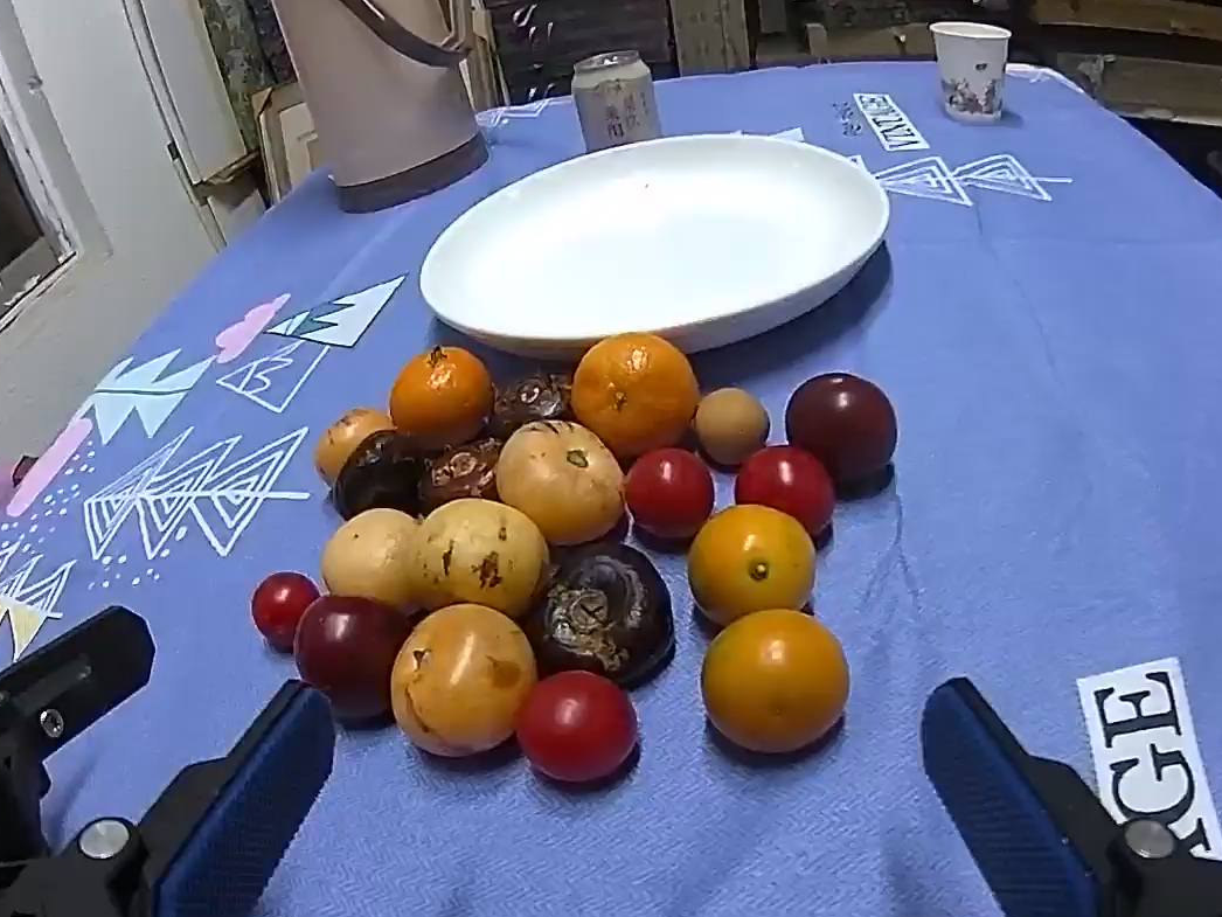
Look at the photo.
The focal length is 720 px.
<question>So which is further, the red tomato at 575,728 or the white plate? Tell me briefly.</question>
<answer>The farther one is the white plate.</answer>
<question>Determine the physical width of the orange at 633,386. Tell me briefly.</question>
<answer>Somewhere near 47 mm.</answer>
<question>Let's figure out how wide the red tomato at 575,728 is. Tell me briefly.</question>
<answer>About 30 mm.</answer>
